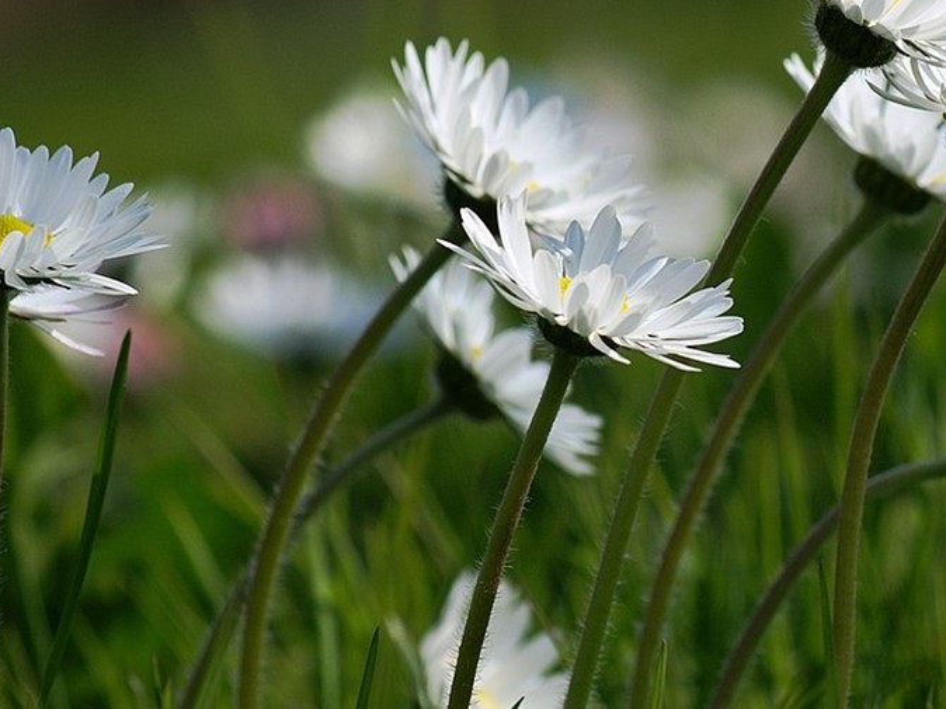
(1) how long is the daisy seen from below near <602, 288> actually, not in the image
I need it in centimetres. No need to be exact.
Solution: 2 centimetres.
(2) Please tell me the depth of the daisy seen from below near <602, 288> as seen from the camera. I need it in centimetres. No need to be exact.
Solution: 22 centimetres.
